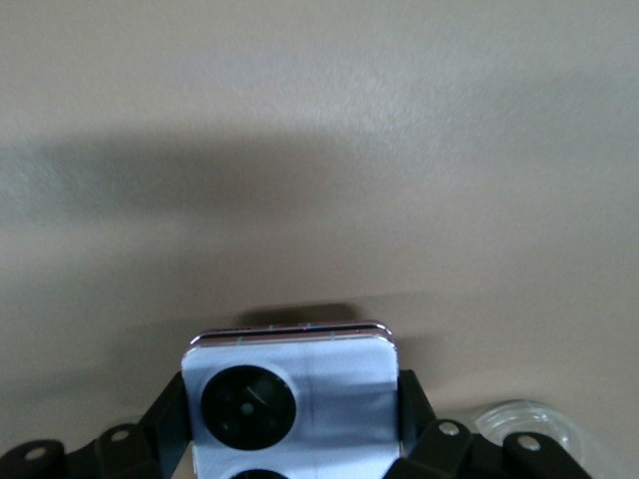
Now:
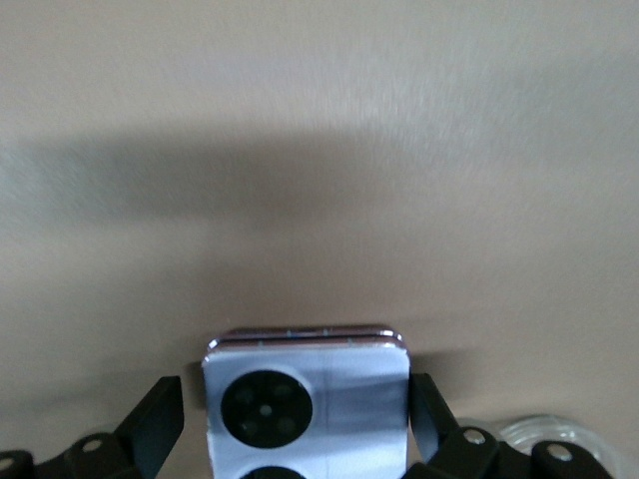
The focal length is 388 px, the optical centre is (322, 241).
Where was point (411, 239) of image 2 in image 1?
[393, 233]
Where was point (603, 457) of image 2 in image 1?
[570, 439]
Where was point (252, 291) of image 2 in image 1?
[243, 282]
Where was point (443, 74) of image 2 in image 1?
[424, 79]
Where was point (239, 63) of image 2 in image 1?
[230, 67]
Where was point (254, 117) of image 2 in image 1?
[245, 118]
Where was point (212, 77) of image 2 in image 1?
[205, 80]
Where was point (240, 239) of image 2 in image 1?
[232, 233]
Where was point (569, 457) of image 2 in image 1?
on the gripper
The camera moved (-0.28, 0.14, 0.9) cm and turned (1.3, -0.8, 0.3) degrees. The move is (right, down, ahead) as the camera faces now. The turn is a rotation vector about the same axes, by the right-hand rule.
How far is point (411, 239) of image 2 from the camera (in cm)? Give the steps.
Match in image 1: (393, 233)
Lens distortion: small
Without the rotation = (393, 233) rotated by (-1.3, 0.8, -0.3) degrees = (399, 241)
Parallax in x = 399 − 411 = -12 px
Pixels from centre = 399 − 322 = 77 px
Depth = (focal length × move right − pixels from centre × move ahead) / parallax = (388 × (-0.28) − 77 × 0.9) / (-12) = (-108.64 − 69.3) / (-12) = -177.94 / (-12) = 14.8 cm
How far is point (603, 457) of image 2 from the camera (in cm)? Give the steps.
Match in image 1: (570, 439)
Lens distortion: small
Without the rotation = (570, 439) rotated by (-1.3, 0.8, -0.3) degrees = (582, 451)
Parallax in x = 582 − 603 = -21 px
Pixels from centre = 582 − 322 = 260 px
Depth = (focal length × move right − pixels from centre × move ahead) / parallax = (388 × (-0.28) − 260 × 0.9) / (-21) = (-108.64 − 234) / (-21) = -342.64 / (-21) = 16.3 cm
